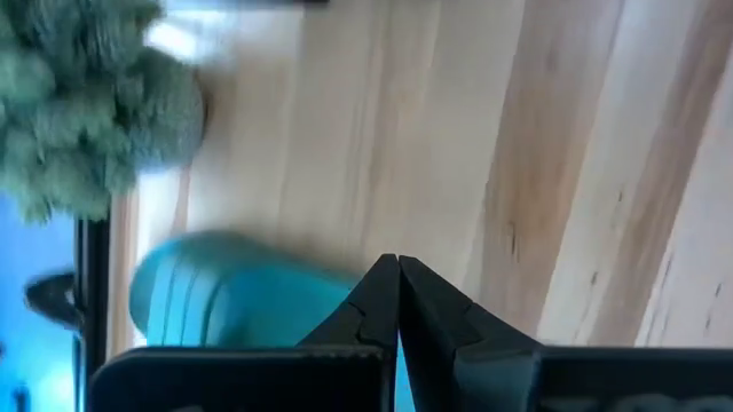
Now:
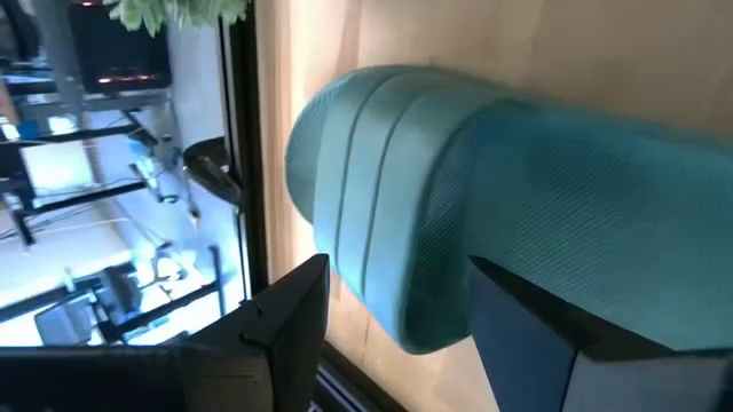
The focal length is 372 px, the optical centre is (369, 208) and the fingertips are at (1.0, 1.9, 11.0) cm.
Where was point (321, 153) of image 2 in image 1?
[154, 290]
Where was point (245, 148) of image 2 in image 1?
[94, 284]
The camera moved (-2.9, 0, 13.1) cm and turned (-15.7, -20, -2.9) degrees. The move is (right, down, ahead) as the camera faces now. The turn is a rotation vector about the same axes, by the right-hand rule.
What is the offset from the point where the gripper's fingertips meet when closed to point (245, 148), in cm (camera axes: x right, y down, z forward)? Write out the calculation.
In image 1: (94, 284)
Lens distortion: small, but there's too little parallax to triangulate reliably
Depth ≈ 28.2 cm
Right of the camera = (x − centre x) × depth ÷ focal length = (245 − 369) × 28.2 ÷ 372 = -9.4 cm
Down from the camera = (y − centre y) × depth ÷ focal length = (148 − 208) × 28.2 ÷ 372 = -4.5 cm
Offset = (right, down, depth) − fingertips = (-9.4, -4.5, 28.2) − (1.0, 1.9, 11.0) = (-10.4, -6.4, 17.2) cm
Would the fingertips close on that exact spot? no
